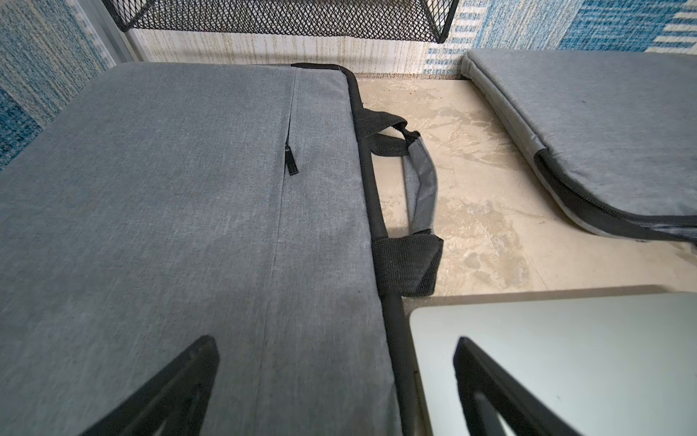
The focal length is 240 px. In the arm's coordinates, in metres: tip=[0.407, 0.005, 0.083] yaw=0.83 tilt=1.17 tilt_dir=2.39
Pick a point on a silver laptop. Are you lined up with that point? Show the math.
Silver laptop: pixel (566, 339)
Going straight down, the gripper lands at: (337, 370)
Error right in the image: about 0.143 m
Error up in the image: about 0.018 m
Image right, in the arm's axes = (cos(yaw), sin(yaw)) = (cos(0.83), sin(0.83)) = (0.675, 0.738)
Image up, in the arm's axes = (-sin(yaw), cos(yaw)) = (-0.738, 0.675)
Move = error right * image right + error up * image up = 0.143 * (0.675, 0.738) + 0.018 * (-0.738, 0.675) = (0.083, 0.118) m
Goal = tip + move = (0.407, 0.005) + (0.083, 0.118) = (0.490, 0.123) m
Distance to move = sqrt(0.083^2 + 0.118^2) = 0.144 m
Lined up (within 0.02 m)? 0.144 >= 0.02, so no
